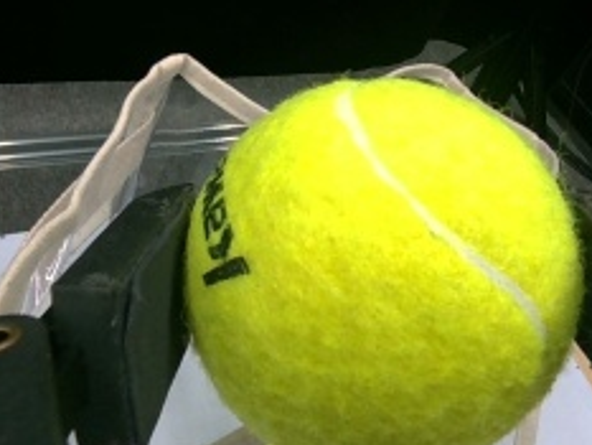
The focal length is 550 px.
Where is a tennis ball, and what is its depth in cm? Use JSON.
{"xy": [384, 260], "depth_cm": 6.9}
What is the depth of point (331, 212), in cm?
7.1
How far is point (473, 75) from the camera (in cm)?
155.0
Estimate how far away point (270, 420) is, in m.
0.079
